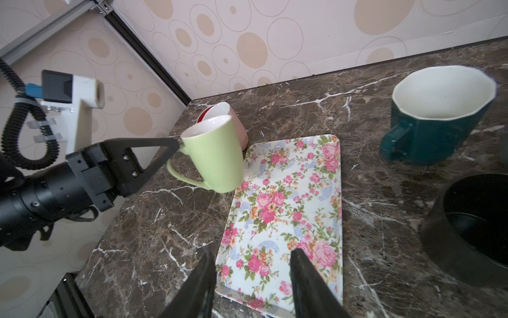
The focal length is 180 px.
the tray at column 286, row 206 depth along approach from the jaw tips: 20.0 centimeters
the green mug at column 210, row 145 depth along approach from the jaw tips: 16.6 centimeters
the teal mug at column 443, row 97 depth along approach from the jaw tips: 16.8 centimeters
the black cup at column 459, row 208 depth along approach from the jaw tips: 10.5 centimeters
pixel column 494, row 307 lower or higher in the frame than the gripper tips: lower
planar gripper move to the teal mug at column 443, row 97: 23.5 centimeters right, 5.2 centimeters up
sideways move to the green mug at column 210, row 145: 6.1 centimeters left
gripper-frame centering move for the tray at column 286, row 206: 6.1 centimeters right, 13.7 centimeters down
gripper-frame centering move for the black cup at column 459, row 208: 24.7 centimeters right, 5.8 centimeters down
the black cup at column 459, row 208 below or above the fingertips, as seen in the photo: above
